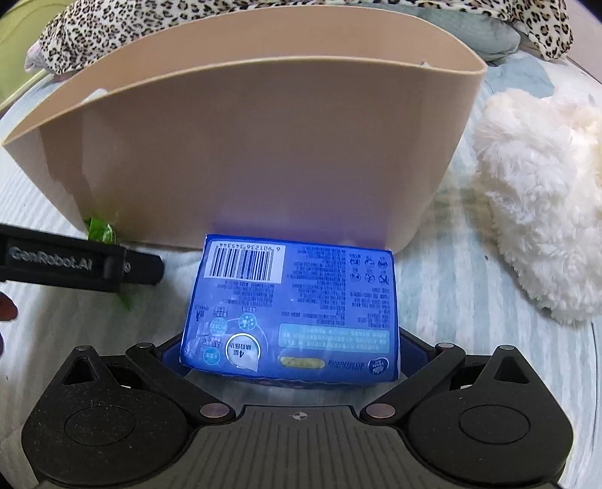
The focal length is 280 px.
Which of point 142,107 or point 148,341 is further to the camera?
point 148,341

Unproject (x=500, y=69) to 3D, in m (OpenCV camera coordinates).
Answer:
(0.415, -0.403, 0.362)

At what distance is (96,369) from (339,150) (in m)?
0.105

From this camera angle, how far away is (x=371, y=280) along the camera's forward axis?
11.4 cm

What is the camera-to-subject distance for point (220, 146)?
0.301 feet

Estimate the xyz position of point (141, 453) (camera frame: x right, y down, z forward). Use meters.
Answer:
(-0.031, 0.037, 0.039)

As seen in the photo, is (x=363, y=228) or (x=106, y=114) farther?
(x=363, y=228)

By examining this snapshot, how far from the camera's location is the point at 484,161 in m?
0.123

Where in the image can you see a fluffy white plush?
[542, 203]

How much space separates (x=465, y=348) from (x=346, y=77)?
0.145 meters

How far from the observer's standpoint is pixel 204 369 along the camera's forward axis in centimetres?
9.9

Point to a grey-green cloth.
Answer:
(470,26)

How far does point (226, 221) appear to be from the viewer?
0.133 m

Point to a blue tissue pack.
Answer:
(297, 312)

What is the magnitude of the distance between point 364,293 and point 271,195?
2.17 inches

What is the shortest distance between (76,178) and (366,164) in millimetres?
147

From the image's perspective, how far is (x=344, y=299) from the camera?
110 millimetres

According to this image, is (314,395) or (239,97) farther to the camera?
(314,395)

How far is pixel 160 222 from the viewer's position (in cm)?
14.2

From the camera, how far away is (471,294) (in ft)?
0.491
